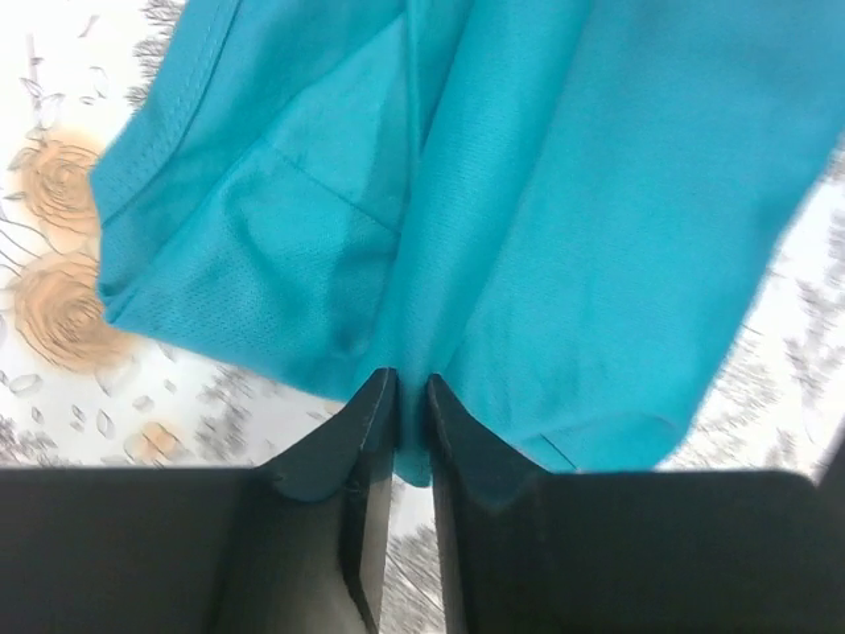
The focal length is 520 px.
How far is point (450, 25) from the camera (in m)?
0.165
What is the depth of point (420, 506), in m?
0.215
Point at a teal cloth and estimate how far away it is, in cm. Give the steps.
Pixel: (530, 201)
Opposite edges: (102, 242), (775, 242)
Span in the image = 775 - 102 = 673 px
Physical span: about 25.7 cm
Depth = focal length * physical span / span in the image = 520 * 25.7 / 673 = 19.9 cm
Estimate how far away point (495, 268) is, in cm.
18.4
